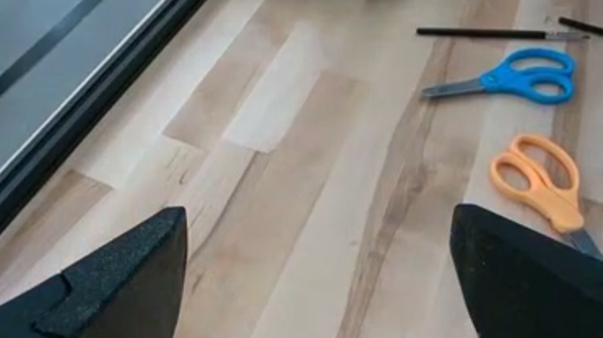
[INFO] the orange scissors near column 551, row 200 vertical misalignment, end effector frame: down 10 centimetres
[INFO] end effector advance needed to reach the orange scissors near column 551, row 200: 20 centimetres
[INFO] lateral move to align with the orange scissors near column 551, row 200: right 17 centimetres
